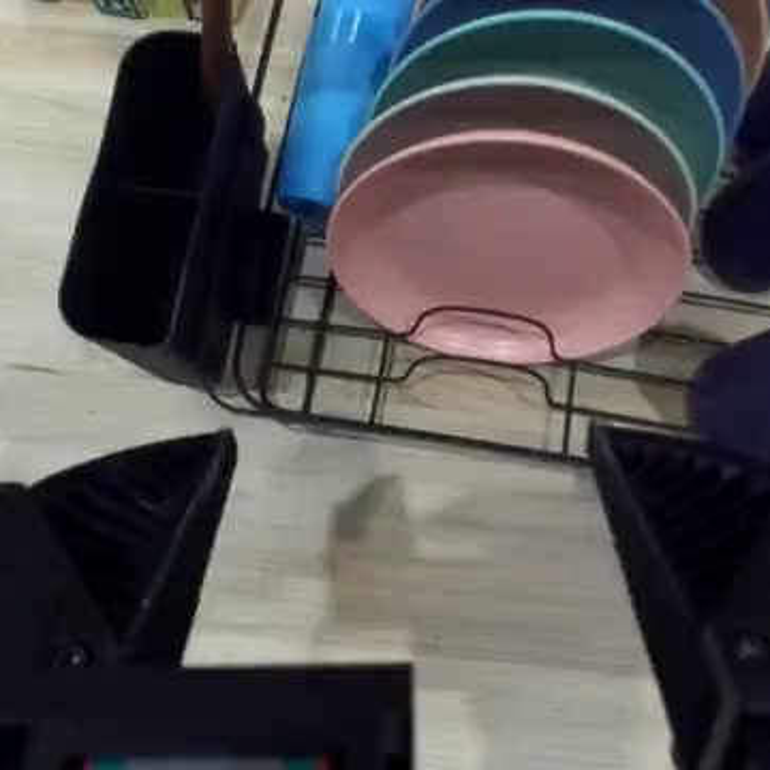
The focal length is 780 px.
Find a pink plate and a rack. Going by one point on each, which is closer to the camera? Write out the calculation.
Pink plate: pixel (499, 223), depth ≈ 38.2 cm
Rack: pixel (328, 373), depth ≈ 46.0 cm
Depths: 38.2 < 46.0
Closer to the camera: pink plate
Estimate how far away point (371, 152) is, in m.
0.356
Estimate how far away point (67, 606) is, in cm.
11.8
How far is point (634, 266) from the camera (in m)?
0.390
